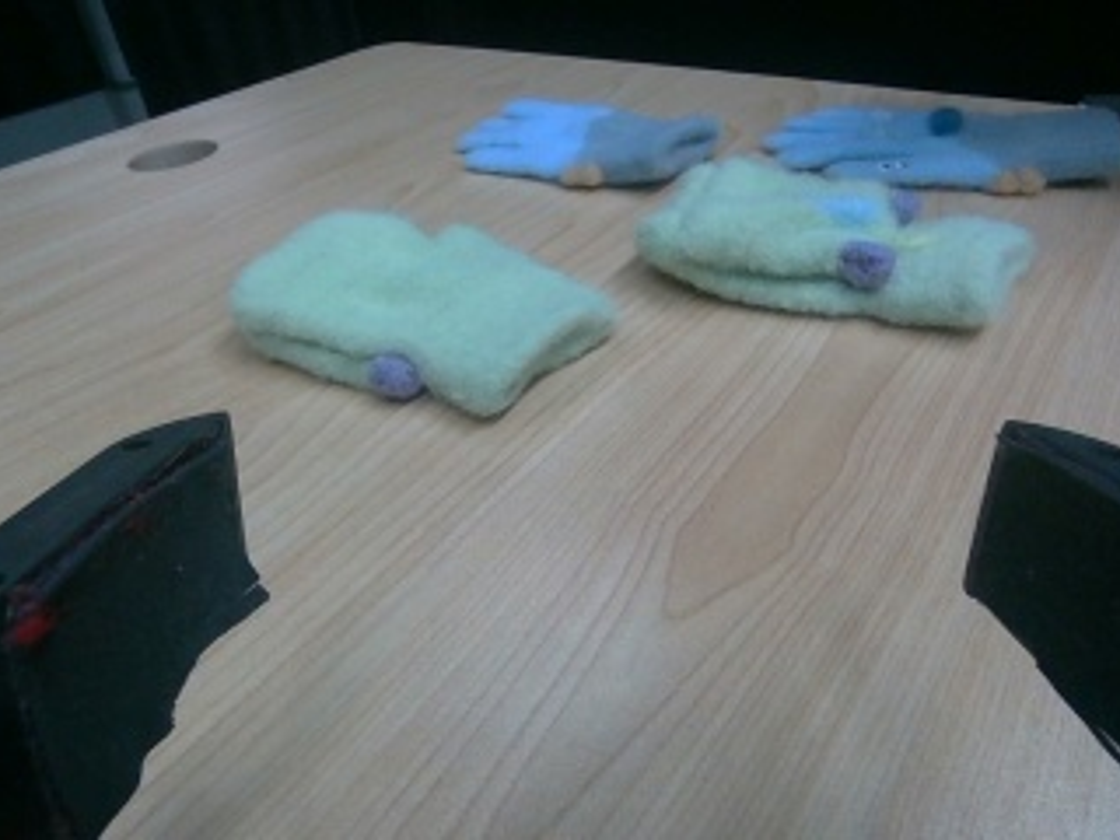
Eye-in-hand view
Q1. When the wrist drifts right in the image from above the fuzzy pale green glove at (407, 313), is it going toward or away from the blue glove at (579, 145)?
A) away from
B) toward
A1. B

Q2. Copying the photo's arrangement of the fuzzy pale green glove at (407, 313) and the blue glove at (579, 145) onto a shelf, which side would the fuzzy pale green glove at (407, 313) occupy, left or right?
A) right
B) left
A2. B

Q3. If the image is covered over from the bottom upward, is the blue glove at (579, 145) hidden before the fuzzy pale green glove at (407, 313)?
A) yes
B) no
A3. B

